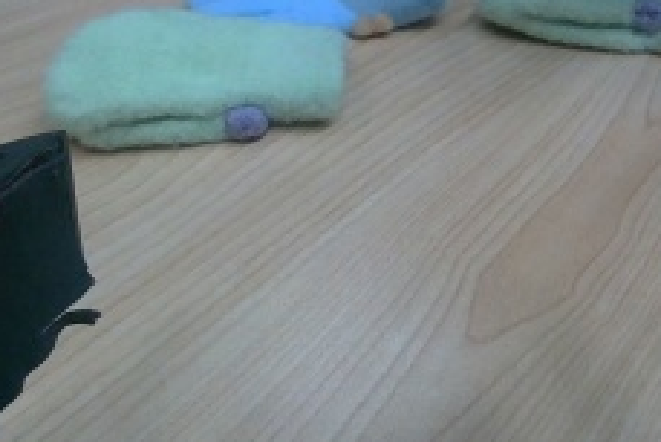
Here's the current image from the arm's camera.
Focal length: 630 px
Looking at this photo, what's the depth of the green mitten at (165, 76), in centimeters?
23.1 centimeters
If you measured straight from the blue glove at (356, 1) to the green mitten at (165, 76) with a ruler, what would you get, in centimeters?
11.6 centimeters
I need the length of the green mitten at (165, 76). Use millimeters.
107 millimeters
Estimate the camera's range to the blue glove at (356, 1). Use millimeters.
308 millimeters
